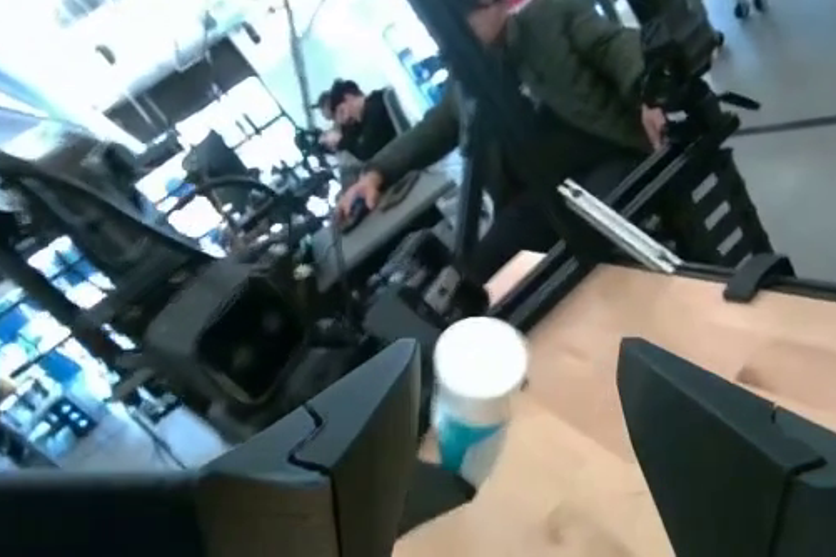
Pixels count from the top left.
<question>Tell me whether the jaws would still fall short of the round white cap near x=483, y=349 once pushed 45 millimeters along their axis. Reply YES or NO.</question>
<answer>NO</answer>
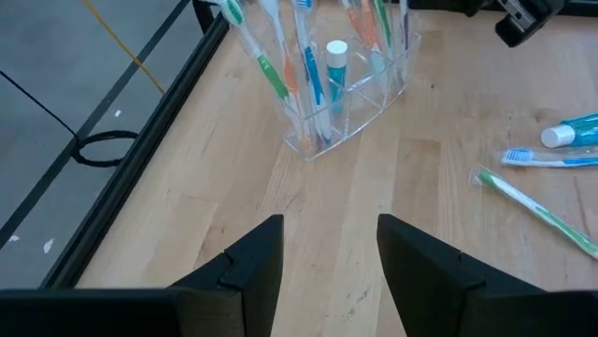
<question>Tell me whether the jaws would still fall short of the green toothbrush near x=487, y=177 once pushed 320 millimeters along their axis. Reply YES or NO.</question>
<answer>NO</answer>
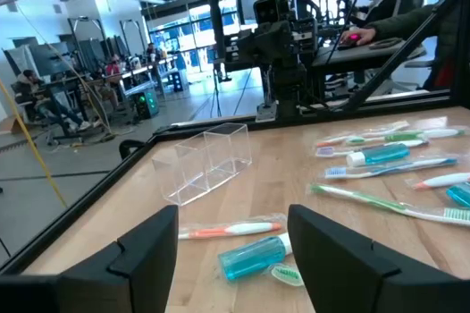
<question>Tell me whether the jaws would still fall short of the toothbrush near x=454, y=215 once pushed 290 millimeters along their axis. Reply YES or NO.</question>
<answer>NO</answer>
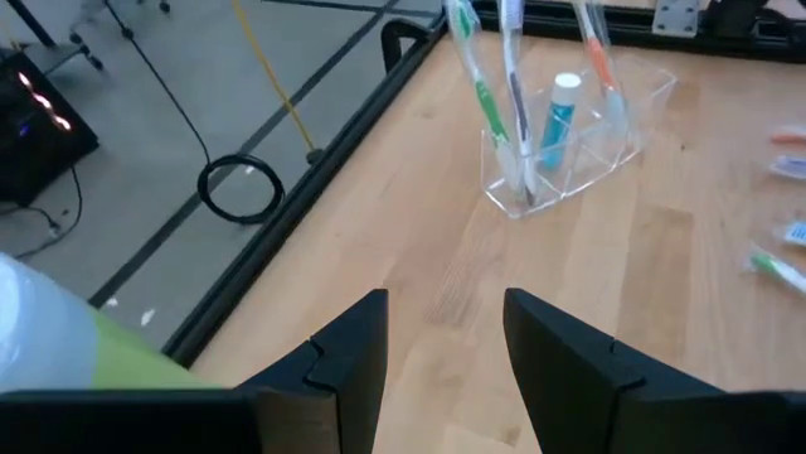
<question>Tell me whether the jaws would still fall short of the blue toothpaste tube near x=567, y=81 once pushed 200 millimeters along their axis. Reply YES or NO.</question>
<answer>YES</answer>
